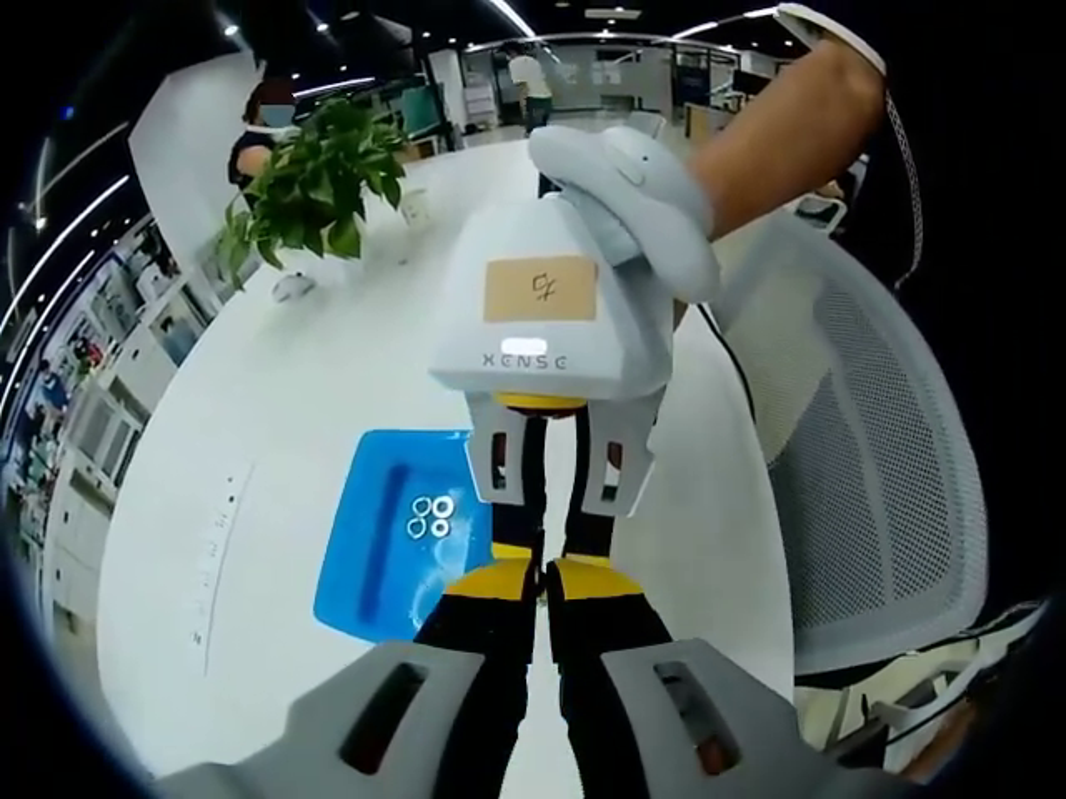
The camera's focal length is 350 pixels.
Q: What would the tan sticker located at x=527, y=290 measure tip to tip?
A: 1.0 inches.
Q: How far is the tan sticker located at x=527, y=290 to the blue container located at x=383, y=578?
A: 10.7 inches.
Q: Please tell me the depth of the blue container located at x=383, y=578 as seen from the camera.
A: 9.6 inches.
